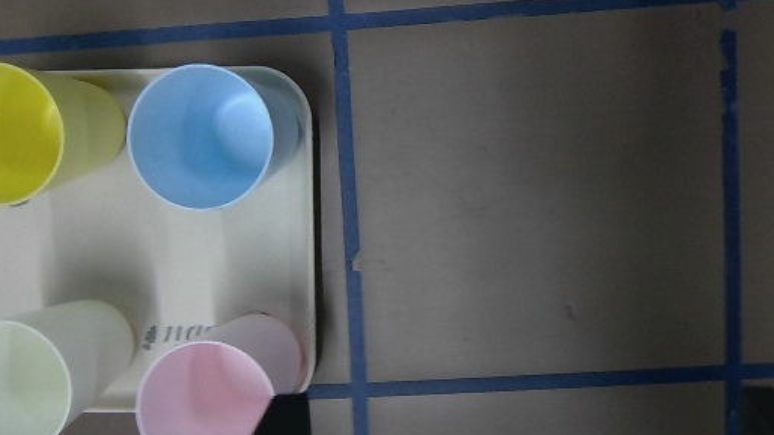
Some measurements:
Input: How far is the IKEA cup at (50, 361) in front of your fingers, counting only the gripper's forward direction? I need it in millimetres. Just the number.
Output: 221
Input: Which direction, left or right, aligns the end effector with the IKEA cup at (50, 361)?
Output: left
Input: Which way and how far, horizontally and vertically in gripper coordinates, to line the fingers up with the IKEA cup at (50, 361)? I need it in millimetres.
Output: 247 left and 85 down
